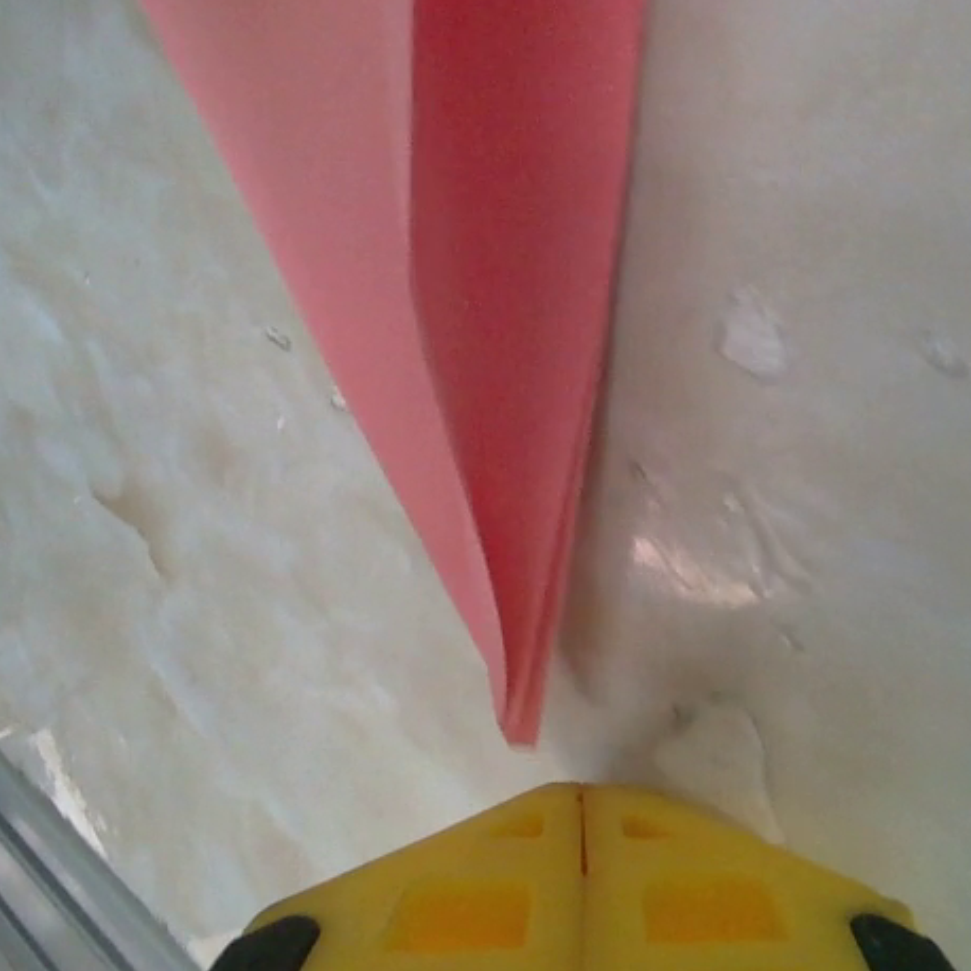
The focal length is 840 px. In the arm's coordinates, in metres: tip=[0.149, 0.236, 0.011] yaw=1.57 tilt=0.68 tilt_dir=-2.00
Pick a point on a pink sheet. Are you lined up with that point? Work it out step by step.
Pink sheet: pixel (427, 153)
Going straight down, the gripper lands at: (597, 815)
Gap right in the picture: about -0.019 m
Gap up in the picture: about 0.074 m
Picture right, in the arm's axes = (cos(yaw), sin(yaw)) = (cos(1.57), sin(1.57)) = (0.001, 1.000)
Picture up, in the arm's axes = (-sin(yaw), cos(yaw)) = (-1.000, 0.001)
Move = gap right * picture right + gap up * picture up = -0.019 * (0.001, 1.000) + 0.074 * (-1.000, 0.001) = (-0.074, -0.019) m
Target = tip + move = (0.149, 0.236) + (-0.074, -0.019) = (0.075, 0.217) m
Distance to move = sqrt((-0.074)^2 + (-0.019)^2) = 0.076 m
Lined up (within 0.02 m)? 0.076 >= 0.02, so no
